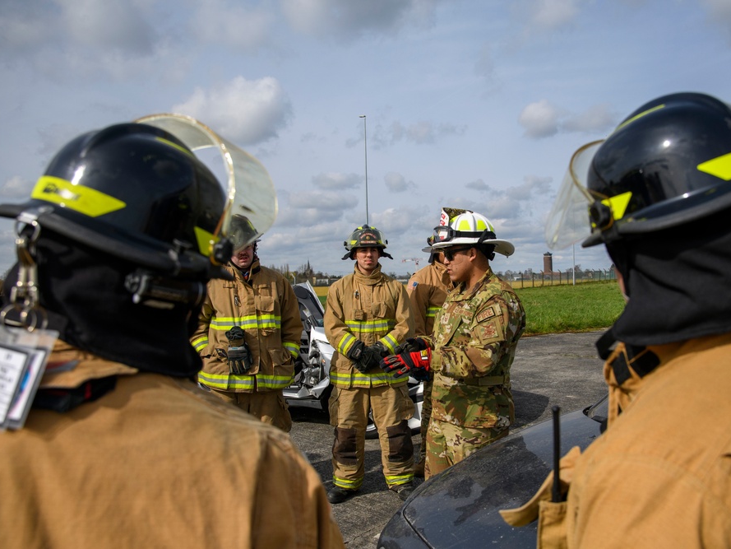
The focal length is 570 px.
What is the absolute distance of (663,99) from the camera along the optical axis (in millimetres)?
1411

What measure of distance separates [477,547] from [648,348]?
137 cm

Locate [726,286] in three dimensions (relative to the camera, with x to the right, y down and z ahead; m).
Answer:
(0.73, 0.03, 1.15)

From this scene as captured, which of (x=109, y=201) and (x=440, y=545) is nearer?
(x=109, y=201)

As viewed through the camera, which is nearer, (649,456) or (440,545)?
(649,456)

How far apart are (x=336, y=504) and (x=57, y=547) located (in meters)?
4.01

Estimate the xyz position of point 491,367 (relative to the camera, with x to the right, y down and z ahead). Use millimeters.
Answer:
(816, 604, 3690)

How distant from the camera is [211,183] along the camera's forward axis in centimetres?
140

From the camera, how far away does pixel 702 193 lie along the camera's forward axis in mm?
1192

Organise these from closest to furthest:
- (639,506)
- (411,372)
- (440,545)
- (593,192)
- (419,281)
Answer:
1. (639,506)
2. (593,192)
3. (440,545)
4. (411,372)
5. (419,281)

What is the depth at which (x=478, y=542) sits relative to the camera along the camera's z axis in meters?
2.31

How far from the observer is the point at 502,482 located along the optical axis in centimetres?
272

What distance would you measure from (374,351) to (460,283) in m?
1.17

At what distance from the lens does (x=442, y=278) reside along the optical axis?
640cm

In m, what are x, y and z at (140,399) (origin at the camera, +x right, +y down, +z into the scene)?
(-0.44, 0.24, 1.11)

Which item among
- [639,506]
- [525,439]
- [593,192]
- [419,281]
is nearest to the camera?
[639,506]

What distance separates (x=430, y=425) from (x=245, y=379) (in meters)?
1.57

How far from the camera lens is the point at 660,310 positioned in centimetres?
121

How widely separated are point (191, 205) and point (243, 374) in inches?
138

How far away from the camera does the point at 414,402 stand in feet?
20.8

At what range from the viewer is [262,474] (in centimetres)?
111

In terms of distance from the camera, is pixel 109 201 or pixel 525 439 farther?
pixel 525 439

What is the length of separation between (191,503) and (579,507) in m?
0.76
